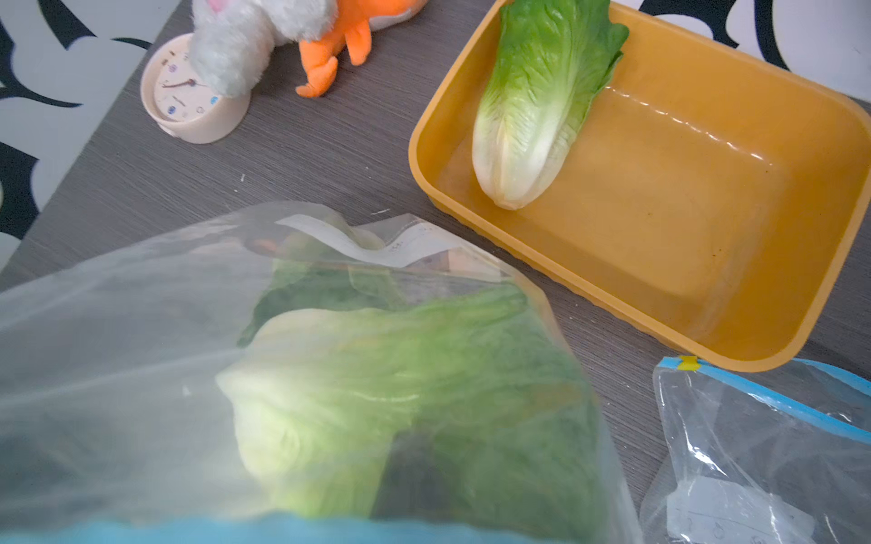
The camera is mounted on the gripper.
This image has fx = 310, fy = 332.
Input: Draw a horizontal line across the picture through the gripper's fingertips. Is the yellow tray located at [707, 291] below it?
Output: No.
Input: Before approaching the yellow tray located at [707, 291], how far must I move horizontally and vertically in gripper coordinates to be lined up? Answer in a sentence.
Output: The alignment correction needed for the yellow tray located at [707, 291] in the gripper frame is 27.5 cm right and 5.6 cm down.
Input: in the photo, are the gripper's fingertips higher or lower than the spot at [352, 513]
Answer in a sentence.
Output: In the photo, the gripper's fingertips appear higher than the spot at [352, 513].
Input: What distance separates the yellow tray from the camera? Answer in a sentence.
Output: From the look of it, the yellow tray is 29.3 cm from the camera.
